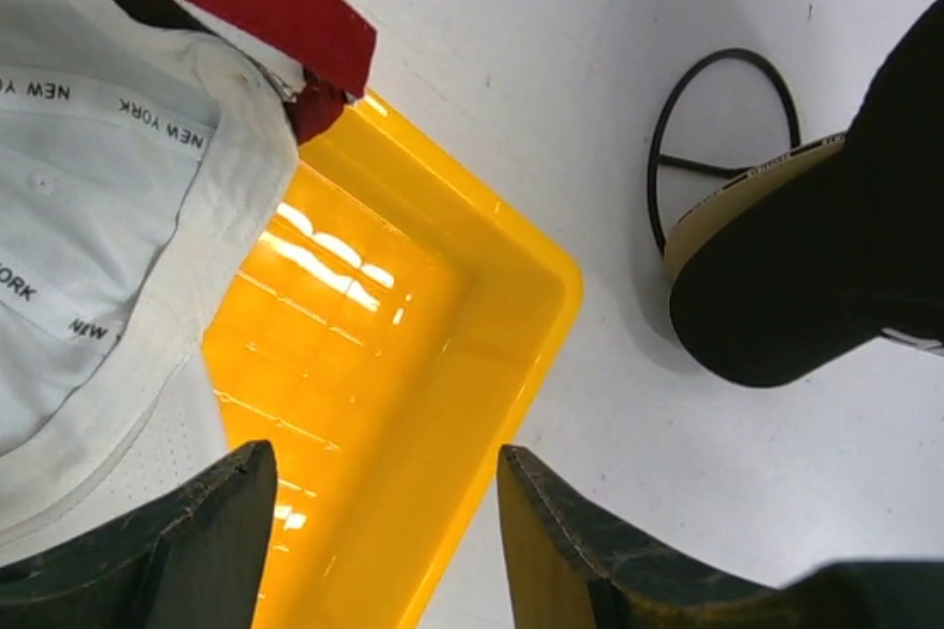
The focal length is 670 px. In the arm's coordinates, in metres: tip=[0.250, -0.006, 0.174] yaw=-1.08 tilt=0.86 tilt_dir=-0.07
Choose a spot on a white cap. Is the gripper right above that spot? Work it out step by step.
White cap: pixel (29, 225)
Spot straight below the gripper: (212, 370)
Error right in the image ≈ -0.059 m
Error up in the image ≈ 0.054 m
Image right, in the arm's axes = (cos(yaw), sin(yaw)) = (cos(-1.08), sin(-1.08)) = (0.471, -0.882)
Image up, in the arm's axes = (-sin(yaw), cos(yaw)) = (0.882, 0.471)
Move = error right × image right + error up × image up = -0.059 × (0.471, -0.882) + 0.054 × (0.882, 0.471) = (0.020, 0.077) m
Target = tip + move = (0.250, -0.006) + (0.020, 0.077) = (0.270, 0.071) m
Distance to move = √(0.020² + 0.077²) = 0.080 m
Lined up (within 0.02 m)? 0.080 ≥ 0.02, so no
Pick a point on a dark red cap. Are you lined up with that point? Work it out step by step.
Dark red cap: pixel (276, 12)
Spot straight below the gripper: (212, 370)
Error right in the image ≈ -0.014 m, ignoring height (the point only appears right of the landing spot because of the viewpoint)
Error up in the image ≈ 0.096 m
Image right, in the arm's axes = (cos(yaw), sin(yaw)) = (cos(-1.08), sin(-1.08)) = (0.471, -0.882)
Image up, in the arm's axes = (-sin(yaw), cos(yaw)) = (0.882, 0.471)
Move = error right × image right + error up × image up = -0.014 × (0.471, -0.882) + 0.096 × (0.882, 0.471) = (0.078, 0.058) m
Target = tip + move = (0.250, -0.006) + (0.078, 0.058) = (0.328, 0.052) m
Distance to move = √(0.078² + 0.058²) = 0.097 m
Lined up (within 0.02 m)? 0.097 ≥ 0.02, so no
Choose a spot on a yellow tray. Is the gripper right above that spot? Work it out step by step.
Yellow tray: pixel (438, 394)
Spot straight below the gripper: (212, 370)
Error right in the image ≈ 0.109 m
Error up in the image ≈ -0.021 m
Image right, in the arm's axes = (cos(yaw), sin(yaw)) = (cos(-1.08), sin(-1.08)) = (0.471, -0.882)
Image up, in the arm's axes = (-sin(yaw), cos(yaw)) = (0.882, 0.471)
Move = error right × image right + error up × image up = 0.109 × (0.471, -0.882) + (-0.021) × (0.882, 0.471) = (0.033, -0.106) m
Target = tip + move = (0.250, -0.006) + (0.033, -0.106) = (0.283, -0.112) m
Distance to move = √(0.033² + (-0.106)²) = 0.111 m
Lined up (within 0.02 m)? 0.111 ≥ 0.02, so no
